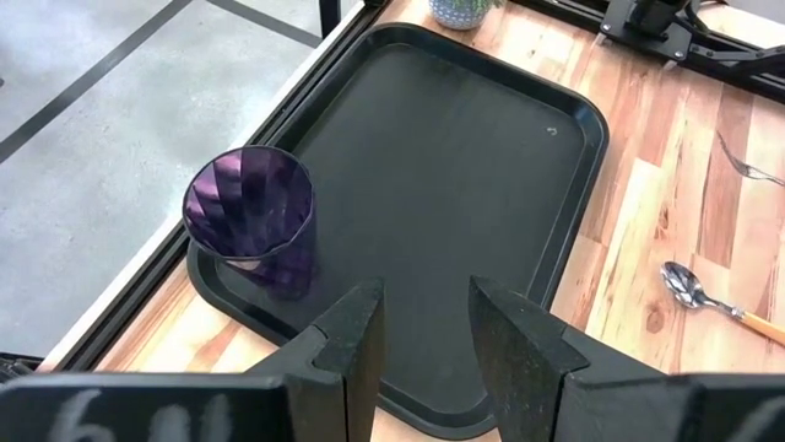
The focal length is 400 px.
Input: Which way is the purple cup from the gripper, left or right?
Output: left
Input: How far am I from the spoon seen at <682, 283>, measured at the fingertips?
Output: about 44.2 cm
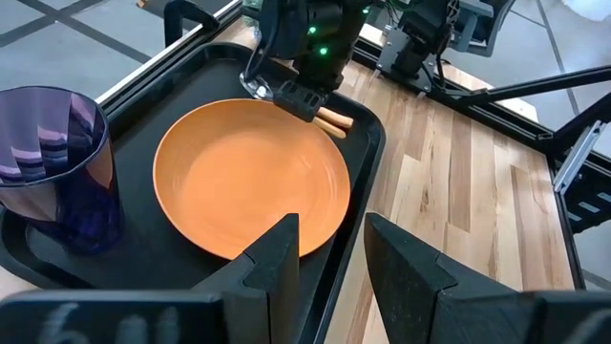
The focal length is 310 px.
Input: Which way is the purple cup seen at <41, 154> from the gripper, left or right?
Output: left
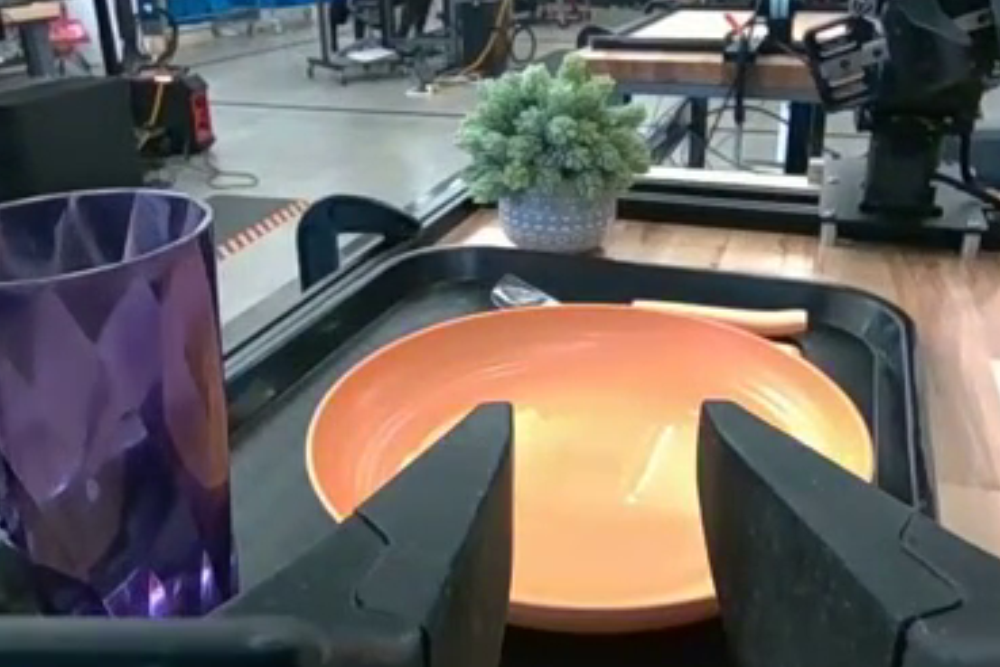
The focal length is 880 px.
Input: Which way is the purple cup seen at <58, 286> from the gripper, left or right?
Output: left
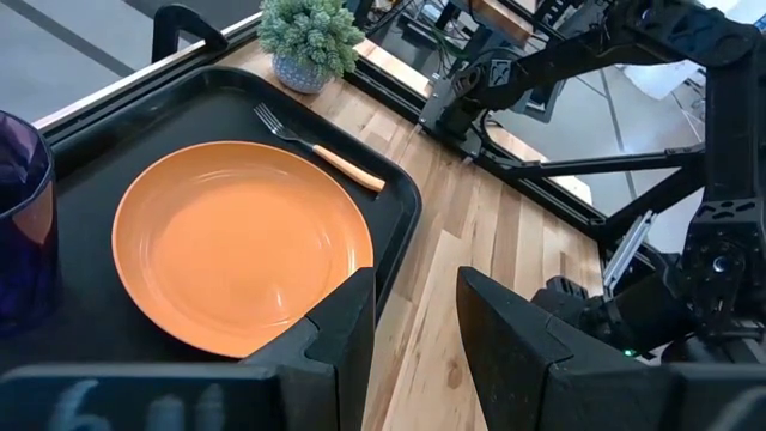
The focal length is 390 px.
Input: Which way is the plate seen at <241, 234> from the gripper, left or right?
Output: left
